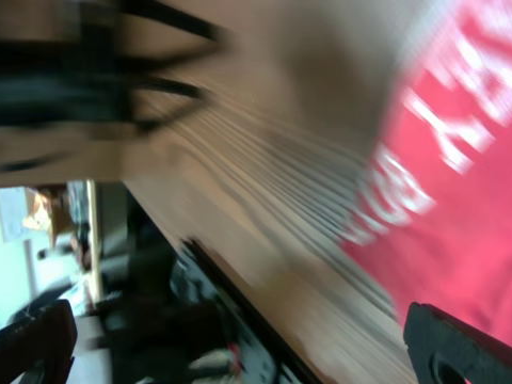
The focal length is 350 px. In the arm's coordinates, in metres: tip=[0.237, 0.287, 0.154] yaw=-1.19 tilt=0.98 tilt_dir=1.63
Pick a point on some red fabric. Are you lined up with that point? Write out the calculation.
Red fabric: pixel (469, 234)
Where the gripper would land, going straight down: (493, 229)
Error right in the picture ≈ -0.012 m
Error up in the picture ≈ -0.006 m
Picture right, in the arm's axes = (cos(yaw), sin(yaw)) = (cos(-1.19), sin(-1.19)) = (0.372, -0.928)
Picture up, in the arm's axes = (-sin(yaw), cos(yaw)) = (0.928, 0.372)
Move = error right × picture right + error up × picture up = -0.012 × (0.372, -0.928) + (-0.006) × (0.928, 0.372) = (-0.010, 0.009) m
Target = tip + move = (0.237, 0.287) + (-0.010, 0.009) = (0.227, 0.296) m
Length of the move = √((-0.010)² + 0.009²) = 0.013 m
Lined up (within 0.02 m)? 0.013 < 0.02, so yes
